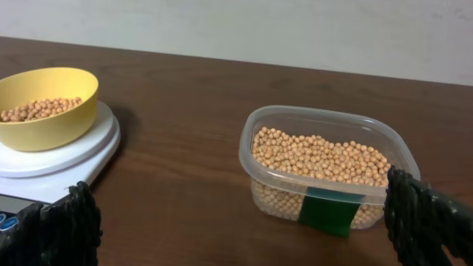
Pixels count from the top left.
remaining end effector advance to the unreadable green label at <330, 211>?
About 0.120 m.
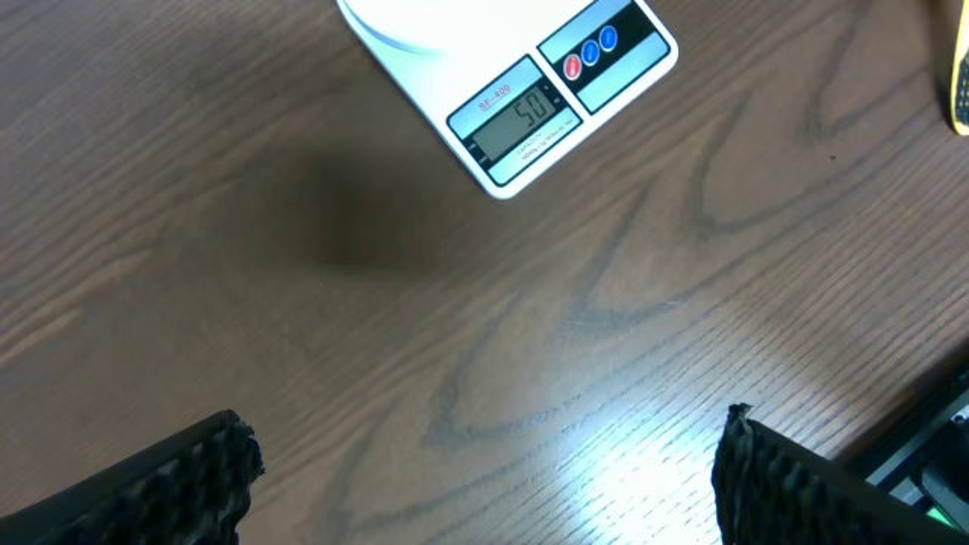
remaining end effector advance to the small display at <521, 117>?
About 0.245 m.
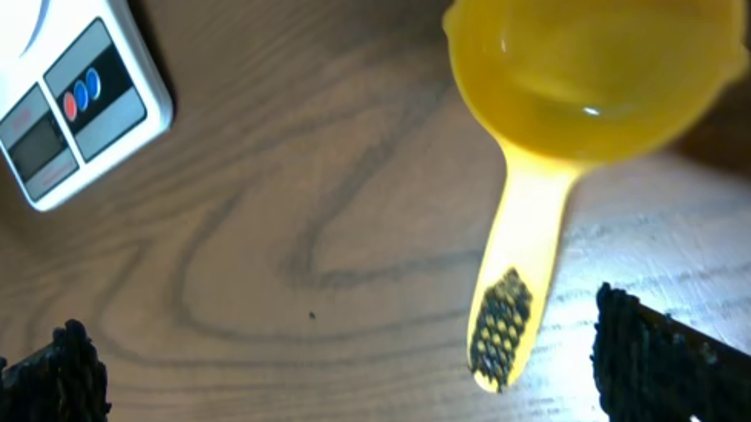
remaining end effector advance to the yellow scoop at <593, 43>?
About 0.075 m.
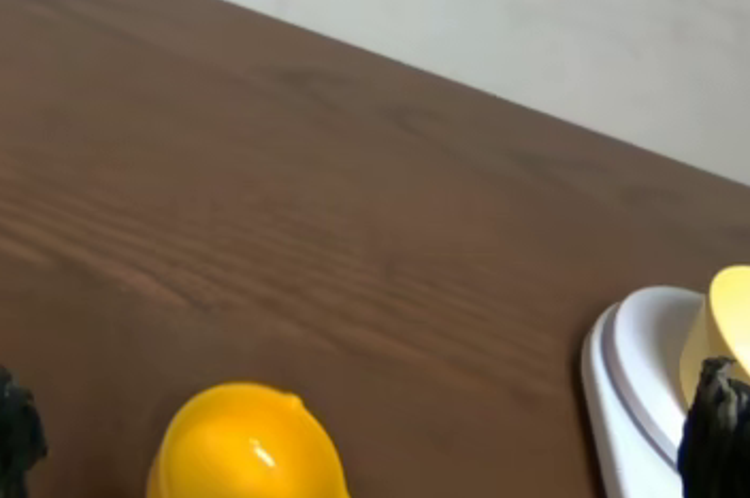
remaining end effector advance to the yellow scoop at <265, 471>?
About 0.102 m.
